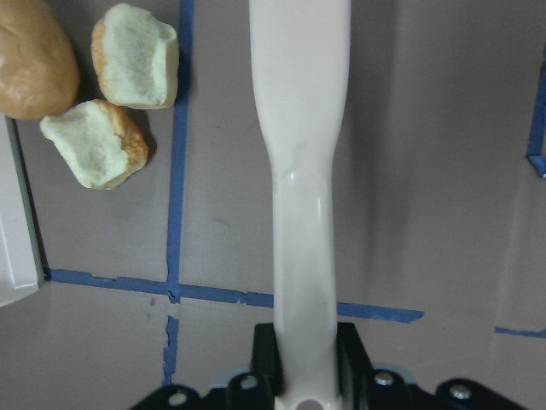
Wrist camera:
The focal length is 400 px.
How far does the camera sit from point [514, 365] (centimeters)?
About 28.9 centimeters.
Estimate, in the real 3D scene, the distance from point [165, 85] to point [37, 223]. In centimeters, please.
About 14.9 centimeters.
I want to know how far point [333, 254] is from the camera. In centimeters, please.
About 15.7 centimeters.
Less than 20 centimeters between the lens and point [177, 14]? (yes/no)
No.
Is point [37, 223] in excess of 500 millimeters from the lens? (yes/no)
No.
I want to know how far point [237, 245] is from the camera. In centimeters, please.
About 29.0 centimeters.
